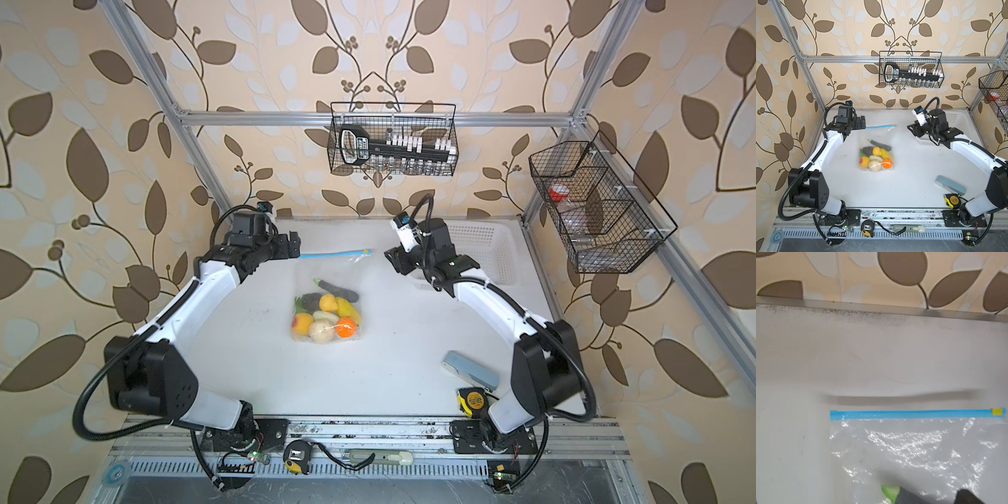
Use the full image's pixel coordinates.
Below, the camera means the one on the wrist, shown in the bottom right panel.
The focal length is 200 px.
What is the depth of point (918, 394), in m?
0.355
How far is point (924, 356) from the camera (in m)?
0.385
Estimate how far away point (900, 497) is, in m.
0.271
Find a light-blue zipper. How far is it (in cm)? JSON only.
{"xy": [914, 414], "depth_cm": 30.2}
